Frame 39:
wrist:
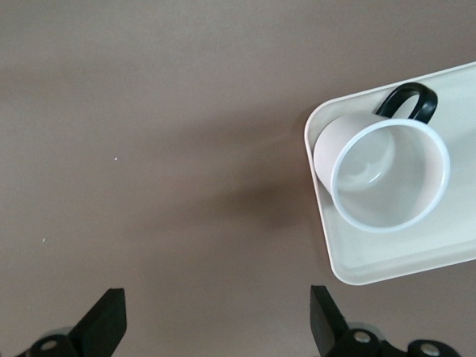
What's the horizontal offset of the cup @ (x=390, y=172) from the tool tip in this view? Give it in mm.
Probably 172 millimetres to the right.
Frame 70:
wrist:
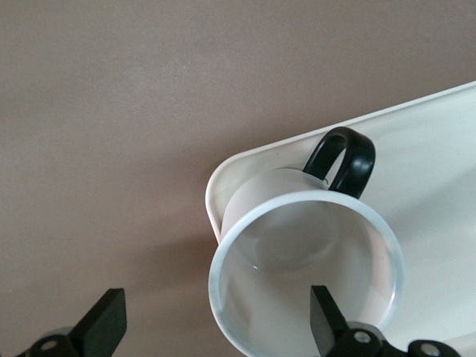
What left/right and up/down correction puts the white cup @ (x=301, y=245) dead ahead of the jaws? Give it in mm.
Jog 57 millimetres to the right and 2 millimetres up.
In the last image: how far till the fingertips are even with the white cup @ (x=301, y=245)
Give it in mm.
73 millimetres along the approach axis.
